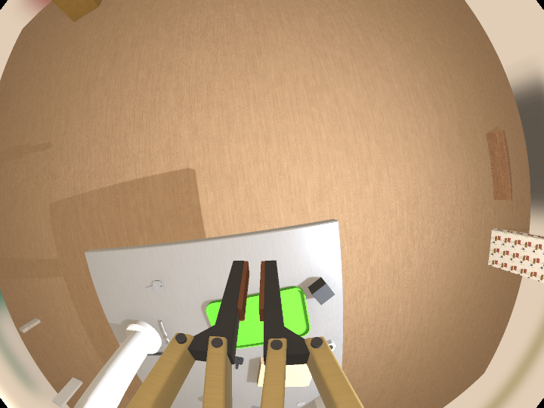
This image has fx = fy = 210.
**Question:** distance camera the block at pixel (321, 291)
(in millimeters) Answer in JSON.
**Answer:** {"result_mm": 338}

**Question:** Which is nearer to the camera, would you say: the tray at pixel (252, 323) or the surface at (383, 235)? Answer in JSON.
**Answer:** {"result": "tray at pixel (252, 323)"}

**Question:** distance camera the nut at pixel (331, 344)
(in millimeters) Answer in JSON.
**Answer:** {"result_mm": 367}

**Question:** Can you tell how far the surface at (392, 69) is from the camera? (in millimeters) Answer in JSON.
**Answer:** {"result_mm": 1205}

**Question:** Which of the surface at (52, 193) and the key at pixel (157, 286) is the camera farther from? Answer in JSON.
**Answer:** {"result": "surface at (52, 193)"}

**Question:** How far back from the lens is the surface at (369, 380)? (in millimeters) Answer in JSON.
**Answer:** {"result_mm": 1339}

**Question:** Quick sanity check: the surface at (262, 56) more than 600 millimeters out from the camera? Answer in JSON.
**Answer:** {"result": true}

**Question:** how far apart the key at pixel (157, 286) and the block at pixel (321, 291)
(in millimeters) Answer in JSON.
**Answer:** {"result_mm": 314}

